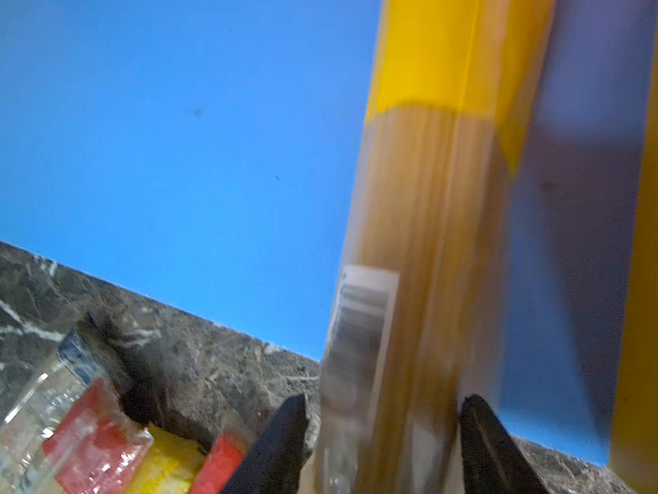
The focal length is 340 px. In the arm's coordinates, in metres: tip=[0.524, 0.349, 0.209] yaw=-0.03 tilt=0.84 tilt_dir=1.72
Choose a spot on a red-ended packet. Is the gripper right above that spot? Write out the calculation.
Red-ended packet: at (230, 447)
Spot straight below the gripper: (382, 412)
Error right in the image ≈ -0.140 m
Error up in the image ≈ -0.045 m
Image right, in the arm's axes = (cos(yaw), sin(yaw)) = (cos(-0.03), sin(-0.03)) = (1.000, -0.030)
Image up, in the arm's axes = (-sin(yaw), cos(yaw)) = (0.030, 1.000)
Move = error right × image right + error up × image up = -0.140 × (1.000, -0.030) + (-0.045) × (0.030, 1.000) = (-0.141, -0.041) m
Target = tip + move = (0.524, 0.349) + (-0.141, -0.041) = (0.383, 0.308) m
Length of the move = √((-0.141)² + (-0.041)²) = 0.147 m
Lined up (within 0.02 m)? 0.147 ≥ 0.02, so no
